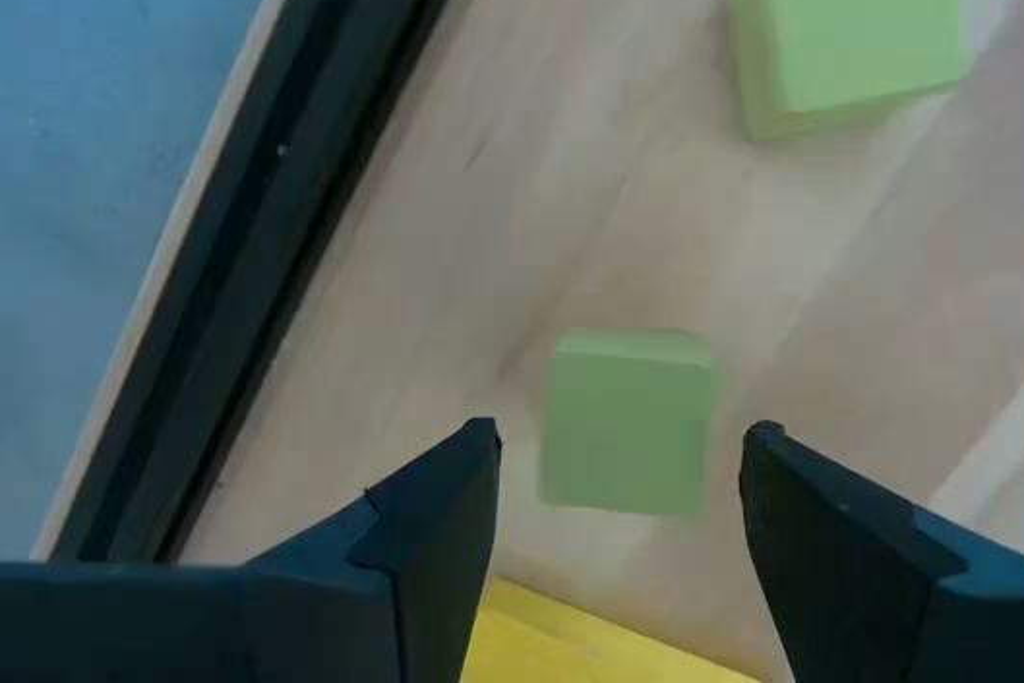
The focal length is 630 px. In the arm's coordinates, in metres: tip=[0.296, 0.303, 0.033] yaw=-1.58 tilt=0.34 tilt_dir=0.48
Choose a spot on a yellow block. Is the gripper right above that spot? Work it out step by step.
Yellow block: pixel (541, 643)
Going straight down, the gripper lands at: (621, 440)
Gap right in the picture ≈ -0.021 m
Gap up in the picture ≈ -0.052 m
Picture right, in the arm's axes = (cos(yaw), sin(yaw)) = (cos(-1.58), sin(-1.58)) = (-0.009, -1.000)
Picture up, in the arm's axes = (-sin(yaw), cos(yaw)) = (1.000, -0.009)
Move = gap right · picture right + gap up · picture up = -0.021 · (-0.009, -1.000) + (-0.052) · (1.000, -0.009) = (-0.052, 0.021) m
Goal = tip + move = (0.296, 0.303) + (-0.052, 0.021) = (0.244, 0.324) m
Length of the move = √((-0.052)² + 0.021²) = 0.056 m
Lined up (within 0.02 m)? 0.056 ≥ 0.02, so no
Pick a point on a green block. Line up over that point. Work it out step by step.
Green block: pixel (630, 380)
Going straight down, the gripper lands at: (621, 440)
Gap right in the picture ≈ 0.001 m
Gap up in the picture ≈ 0.011 m
Picture right, in the arm's axes = (cos(yaw), sin(yaw)) = (cos(-1.58), sin(-1.58)) = (-0.009, -1.000)
Picture up, in the arm's axes = (-sin(yaw), cos(yaw)) = (1.000, -0.009)
Move = gap right · picture right + gap up · picture up = 0.001 · (-0.009, -1.000) + 0.011 · (1.000, -0.009) = (0.011, -0.001) m
Goal = tip + move = (0.296, 0.303) + (0.011, -0.001) = (0.307, 0.302) m
Length of the move = √(0.011² + (-0.001)²) = 0.011 m
Lined up already (within 0.02 m)? 0.011 < 0.02, so yes
